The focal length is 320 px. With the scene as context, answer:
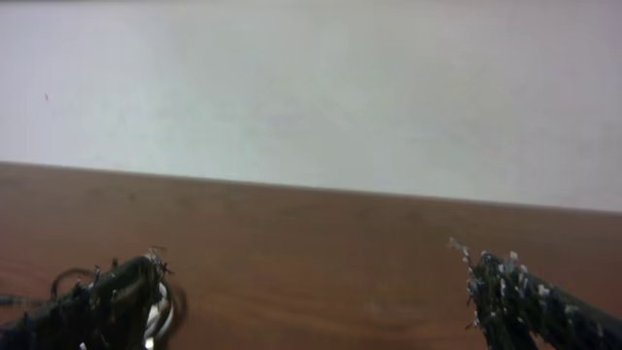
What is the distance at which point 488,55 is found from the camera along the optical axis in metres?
0.523

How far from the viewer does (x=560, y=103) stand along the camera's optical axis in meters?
0.529

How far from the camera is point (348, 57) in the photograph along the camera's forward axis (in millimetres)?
560

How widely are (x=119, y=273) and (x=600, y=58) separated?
0.694 m

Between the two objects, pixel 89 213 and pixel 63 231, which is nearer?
pixel 63 231

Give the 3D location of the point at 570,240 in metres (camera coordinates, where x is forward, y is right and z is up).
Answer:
(0.489, 0.410, -0.105)

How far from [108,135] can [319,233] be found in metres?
0.535

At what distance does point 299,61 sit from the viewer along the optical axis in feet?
1.888

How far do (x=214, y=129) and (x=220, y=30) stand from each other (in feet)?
0.625

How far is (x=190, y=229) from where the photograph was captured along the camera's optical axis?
0.515 meters

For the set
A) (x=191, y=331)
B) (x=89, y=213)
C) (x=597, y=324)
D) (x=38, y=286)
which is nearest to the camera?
(x=597, y=324)

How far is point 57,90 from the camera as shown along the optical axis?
681mm

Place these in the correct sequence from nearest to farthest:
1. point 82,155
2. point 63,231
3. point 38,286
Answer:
point 38,286
point 63,231
point 82,155

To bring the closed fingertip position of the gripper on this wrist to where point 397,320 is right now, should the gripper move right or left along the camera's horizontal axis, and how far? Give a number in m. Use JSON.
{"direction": "right", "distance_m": 0.100}

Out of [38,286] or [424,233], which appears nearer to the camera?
[38,286]

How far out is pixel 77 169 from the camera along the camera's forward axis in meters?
0.752

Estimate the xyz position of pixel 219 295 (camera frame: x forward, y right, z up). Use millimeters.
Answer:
(382, -108, -148)

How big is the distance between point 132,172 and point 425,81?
656 mm

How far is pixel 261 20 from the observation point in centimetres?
56.2

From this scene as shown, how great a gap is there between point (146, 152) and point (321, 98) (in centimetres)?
40.9

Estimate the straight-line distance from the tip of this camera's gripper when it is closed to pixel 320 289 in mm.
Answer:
318

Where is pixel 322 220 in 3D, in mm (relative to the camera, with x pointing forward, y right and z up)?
(546, 24, -80)

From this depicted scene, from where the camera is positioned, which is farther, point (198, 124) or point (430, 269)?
point (198, 124)

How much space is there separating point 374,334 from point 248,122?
44.9 centimetres

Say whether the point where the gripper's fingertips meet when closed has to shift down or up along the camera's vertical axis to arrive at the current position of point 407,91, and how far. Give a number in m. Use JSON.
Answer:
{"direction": "up", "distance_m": 0.181}

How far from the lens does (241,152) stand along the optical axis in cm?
66.0

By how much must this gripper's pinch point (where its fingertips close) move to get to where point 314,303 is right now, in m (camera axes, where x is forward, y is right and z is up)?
(0.276, 0.008, -0.118)
